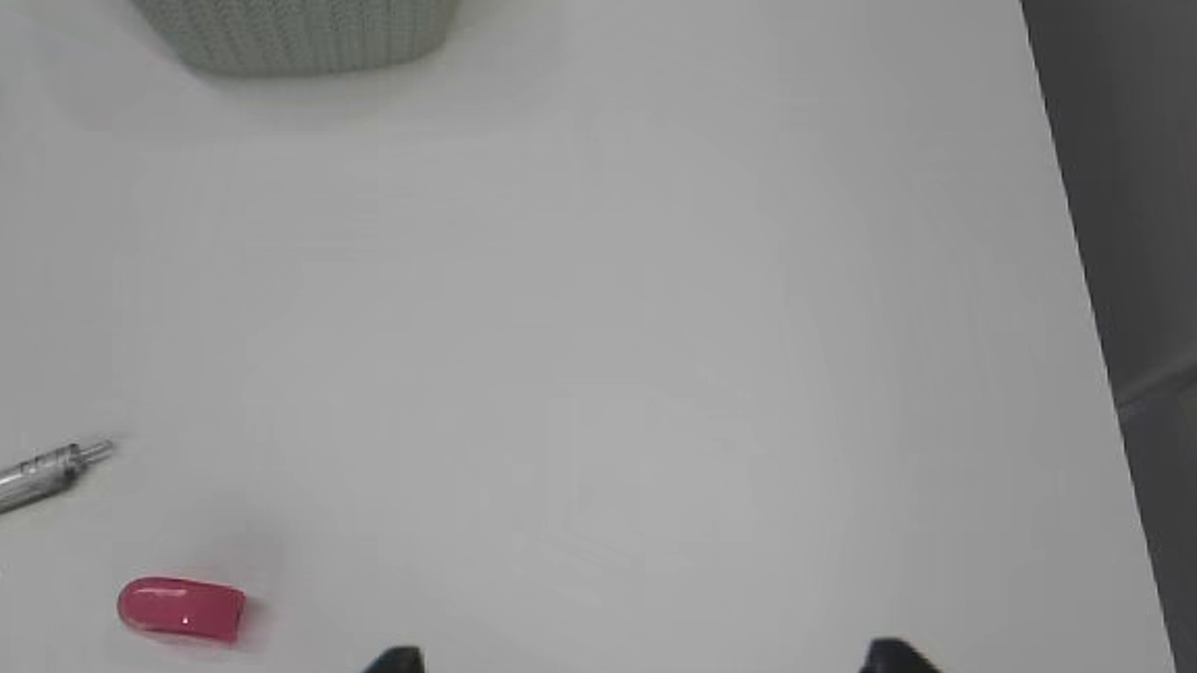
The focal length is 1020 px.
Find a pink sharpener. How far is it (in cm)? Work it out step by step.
Position in the image: (182, 609)
Edges: (177, 635), (184, 579)
Apparent size = sqrt((184 - 177)^2 + (635 - 579)^2) = 56 px
Physical size: about 1.9 cm
Distance from the camera = focal length * physical size / apparent size = 1020 * 1.9 / 56 = 34.6 cm
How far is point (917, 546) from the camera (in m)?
0.441
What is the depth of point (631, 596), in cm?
41.5
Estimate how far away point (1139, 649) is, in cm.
44.5
